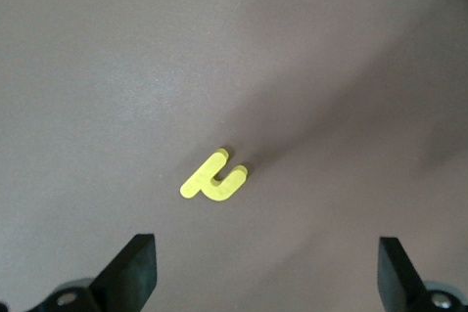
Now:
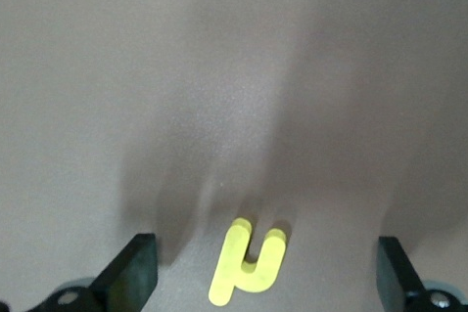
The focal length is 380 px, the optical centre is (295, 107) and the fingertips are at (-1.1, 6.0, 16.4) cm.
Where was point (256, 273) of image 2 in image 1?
[218, 188]
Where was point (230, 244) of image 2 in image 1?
[210, 163]
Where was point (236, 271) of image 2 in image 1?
[206, 181]
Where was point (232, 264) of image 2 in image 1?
[205, 175]
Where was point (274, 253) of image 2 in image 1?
[235, 180]
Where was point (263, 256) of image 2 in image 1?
[228, 180]
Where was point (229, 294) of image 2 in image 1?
[194, 193]
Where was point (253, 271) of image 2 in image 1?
[217, 186]
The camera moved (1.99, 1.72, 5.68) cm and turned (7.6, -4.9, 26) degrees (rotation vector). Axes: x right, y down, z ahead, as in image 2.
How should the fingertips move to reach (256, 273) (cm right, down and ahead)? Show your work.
Match in image 1: (218, 188)
Lens distortion: small
Corrected for the turn = (218, 188) rotated by (-7.6, 4.9, -26) degrees = (304, 259)
Shift in x = 304 - 256 = 48 px
Pixels from centre = 304 - 295 = 9 px
Depth = (focal length * move right - pixels from centre * move ahead) / shift = (380 * 1.99 - 9 * 5.68) / 48 = (756.2 - 51.12) / 48 = 705.08 / 48 = 14.7 cm
Right of the camera = (x - centre x) * depth / focal length = (256 - 295) * 14.7 / 380 = -1.5 cm
Down from the camera = (y - centre y) * depth / focal length = (273 - 107) * 14.7 / 380 = 6.4 cm
Offset = (right, down, depth) - fingertips = (-1.5, 6.4, 14.7) - (-1.1, 6.0, 16.4) = (-0.4, 0.4, -1.7) cm
Between the fingers? yes
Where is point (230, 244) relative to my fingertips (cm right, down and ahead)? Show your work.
Match in image 1: (210, 163)
Lens distortion: small
Corrected for the turn = (210, 163) rotated by (-7.6, 4.9, -26) degrees = (285, 239)
Shift in x = 285 - 230 = 55 px
Pixels from centre = 285 - 295 = -10 px
Depth = (focal length * move right - pixels from centre * move ahead) / shift = (380 * 1.99 - (-10) * 5.68) / 55 = (756.2 - (-56.8)) / 55 = 813 / 55 = 14.8 cm
Right of the camera = (x - centre x) * depth / focal length = (230 - 295) * 14.8 / 380 = -2.5 cm
Down from the camera = (y - centre y) * depth / focal length = (244 - 107) * 14.8 / 380 = 5.3 cm
Offset = (right, down, depth) - fingertips = (-2.5, 5.3, 14.8) - (-1.1, 6.0, 16.4) = (-1.4, -0.7, -1.6) cm
Between the fingers? yes
